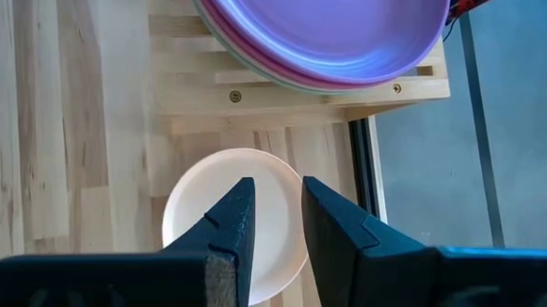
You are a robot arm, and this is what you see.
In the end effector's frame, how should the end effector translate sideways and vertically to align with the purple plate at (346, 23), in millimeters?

54 to the right; 56 up

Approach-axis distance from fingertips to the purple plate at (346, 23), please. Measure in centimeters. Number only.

12.5

